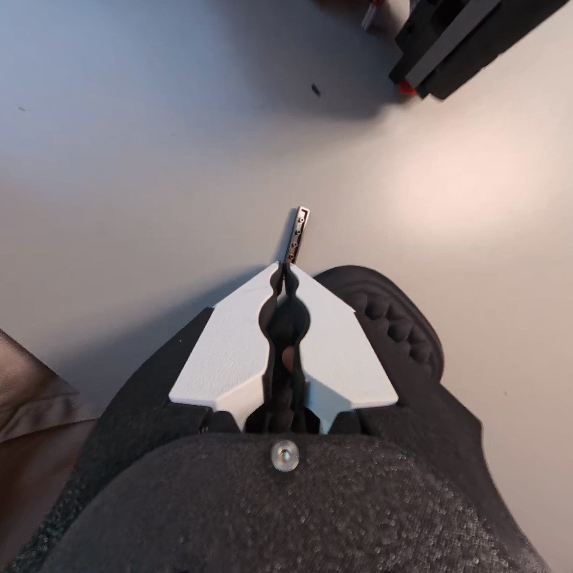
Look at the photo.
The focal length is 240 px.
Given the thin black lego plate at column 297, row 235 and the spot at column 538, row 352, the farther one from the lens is the spot at column 538, row 352.
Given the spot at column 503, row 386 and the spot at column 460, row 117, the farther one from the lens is the spot at column 503, row 386.
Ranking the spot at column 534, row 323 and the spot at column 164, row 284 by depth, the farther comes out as the spot at column 534, row 323.
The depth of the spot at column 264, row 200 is 6.1 in.
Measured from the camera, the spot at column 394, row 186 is 6.3 in away.
